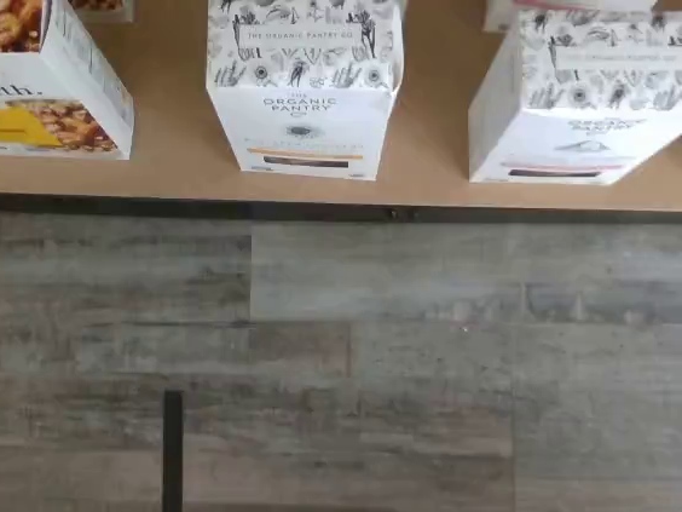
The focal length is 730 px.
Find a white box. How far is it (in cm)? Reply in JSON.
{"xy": [304, 73], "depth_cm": 46.1}
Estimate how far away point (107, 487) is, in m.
0.688
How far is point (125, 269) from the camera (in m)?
0.713
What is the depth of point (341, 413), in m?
0.686
